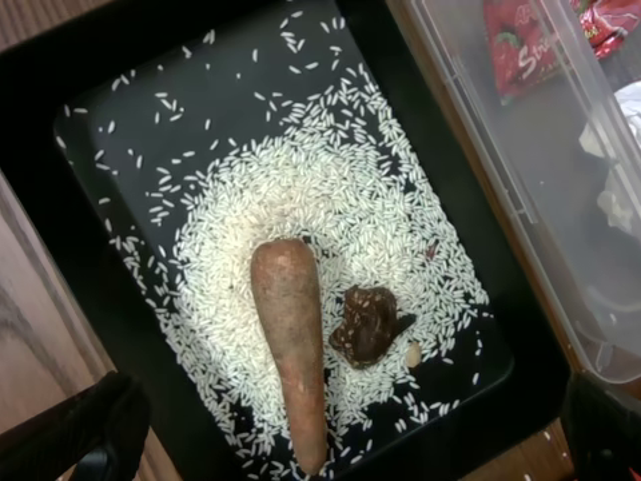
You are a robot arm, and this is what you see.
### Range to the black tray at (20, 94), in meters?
about 0.200 meters

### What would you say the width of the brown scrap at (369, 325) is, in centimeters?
about 4.2 centimeters

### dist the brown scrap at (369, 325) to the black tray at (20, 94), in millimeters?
about 199 millimeters

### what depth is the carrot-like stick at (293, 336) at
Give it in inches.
about 8.3 inches

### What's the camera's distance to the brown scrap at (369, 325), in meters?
about 0.225 meters

